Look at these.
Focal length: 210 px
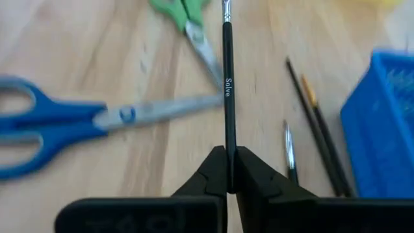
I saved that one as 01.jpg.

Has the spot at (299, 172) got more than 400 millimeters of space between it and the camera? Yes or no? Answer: no
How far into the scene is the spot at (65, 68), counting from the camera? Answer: 170 millimeters
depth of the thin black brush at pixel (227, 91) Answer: 109 millimeters
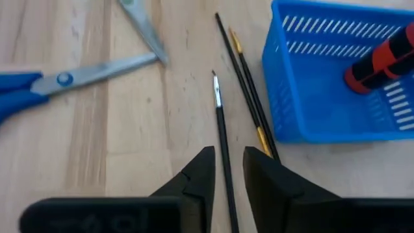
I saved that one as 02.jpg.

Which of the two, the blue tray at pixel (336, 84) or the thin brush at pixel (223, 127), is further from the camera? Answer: the blue tray
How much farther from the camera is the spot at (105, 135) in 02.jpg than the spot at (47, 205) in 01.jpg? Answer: 35 millimeters
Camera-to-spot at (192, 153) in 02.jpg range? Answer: 163 millimeters
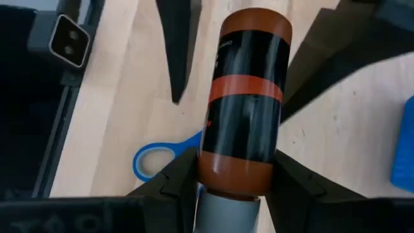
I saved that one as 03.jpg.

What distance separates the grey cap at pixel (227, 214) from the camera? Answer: 70 millimeters
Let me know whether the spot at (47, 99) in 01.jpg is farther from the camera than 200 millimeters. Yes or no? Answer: no
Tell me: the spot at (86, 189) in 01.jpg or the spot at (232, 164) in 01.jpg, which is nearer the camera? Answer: the spot at (232, 164) in 01.jpg
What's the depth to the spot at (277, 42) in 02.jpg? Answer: 155 millimeters
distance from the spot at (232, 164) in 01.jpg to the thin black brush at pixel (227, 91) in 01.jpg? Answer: 38 millimeters
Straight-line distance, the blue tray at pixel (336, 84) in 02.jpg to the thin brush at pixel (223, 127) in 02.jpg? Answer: 128 millimeters
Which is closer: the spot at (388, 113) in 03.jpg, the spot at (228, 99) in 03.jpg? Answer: the spot at (228, 99) in 03.jpg
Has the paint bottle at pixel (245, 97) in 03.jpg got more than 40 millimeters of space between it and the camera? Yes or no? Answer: yes
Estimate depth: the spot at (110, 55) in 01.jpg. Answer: 181 millimeters
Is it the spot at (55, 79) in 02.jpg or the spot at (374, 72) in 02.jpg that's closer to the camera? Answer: the spot at (55, 79) in 02.jpg
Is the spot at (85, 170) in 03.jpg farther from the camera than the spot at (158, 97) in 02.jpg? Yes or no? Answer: yes
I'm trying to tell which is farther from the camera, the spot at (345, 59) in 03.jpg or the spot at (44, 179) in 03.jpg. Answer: the spot at (44, 179) in 03.jpg
